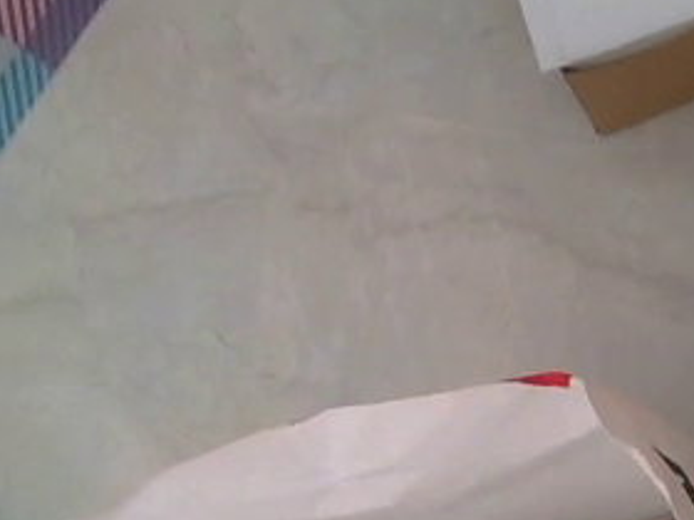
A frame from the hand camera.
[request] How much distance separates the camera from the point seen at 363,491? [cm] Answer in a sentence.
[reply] Measured from the camera, the point seen at 363,491 is 18.8 cm away.
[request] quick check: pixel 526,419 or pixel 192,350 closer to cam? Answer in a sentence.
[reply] Comparing pixel 526,419 with pixel 192,350, the nearer to the camera is pixel 526,419.
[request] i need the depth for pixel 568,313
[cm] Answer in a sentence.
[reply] In camera coordinates, pixel 568,313 has a depth of 42.7 cm.
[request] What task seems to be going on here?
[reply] It isn't clear from this photo, as no action can be seen.
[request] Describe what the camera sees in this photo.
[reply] The camera looks at a plain greyish surface with faint lines and creases. A pale, paper-like object with a bit of red on its edge fills much of the bottom, and part of a white and brown box-like object shows at the top right. A colourful striped pattern is partly visible in the top left corner.
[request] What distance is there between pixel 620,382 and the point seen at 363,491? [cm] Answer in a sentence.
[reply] From pixel 620,382 to the point seen at 363,491 it is 24.6 cm.
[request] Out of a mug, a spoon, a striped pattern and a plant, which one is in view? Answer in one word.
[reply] Pattern
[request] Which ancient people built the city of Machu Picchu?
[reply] The Inca built Machu Picchu.
